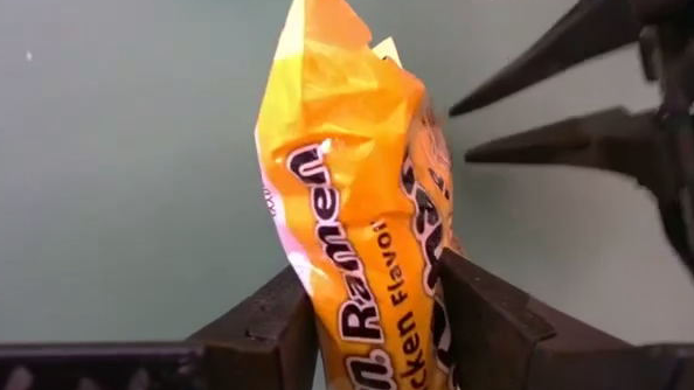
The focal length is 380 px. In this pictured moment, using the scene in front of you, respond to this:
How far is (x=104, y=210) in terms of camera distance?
14.1cm

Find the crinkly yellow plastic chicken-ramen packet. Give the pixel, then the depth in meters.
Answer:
[359,195], 0.072 meters

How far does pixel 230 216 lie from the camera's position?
156 millimetres

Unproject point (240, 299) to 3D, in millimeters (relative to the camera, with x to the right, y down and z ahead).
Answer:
(-43, 42, 151)

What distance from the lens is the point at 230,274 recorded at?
0.497ft

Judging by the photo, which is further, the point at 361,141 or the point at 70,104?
the point at 70,104

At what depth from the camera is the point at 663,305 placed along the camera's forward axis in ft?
0.76

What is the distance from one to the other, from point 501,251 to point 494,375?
0.14 m

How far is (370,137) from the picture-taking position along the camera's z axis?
0.243 ft

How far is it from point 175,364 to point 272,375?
0.94 inches

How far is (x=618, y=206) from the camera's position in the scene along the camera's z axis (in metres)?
0.24

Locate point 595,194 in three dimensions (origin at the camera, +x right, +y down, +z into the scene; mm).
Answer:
(152, 0, 231)

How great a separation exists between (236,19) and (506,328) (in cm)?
16.9

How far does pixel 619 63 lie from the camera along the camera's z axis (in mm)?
263

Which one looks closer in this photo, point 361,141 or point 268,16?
point 361,141

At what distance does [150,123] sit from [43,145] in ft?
0.12

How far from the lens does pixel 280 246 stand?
16.1 cm

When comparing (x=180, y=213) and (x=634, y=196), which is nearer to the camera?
(x=180, y=213)
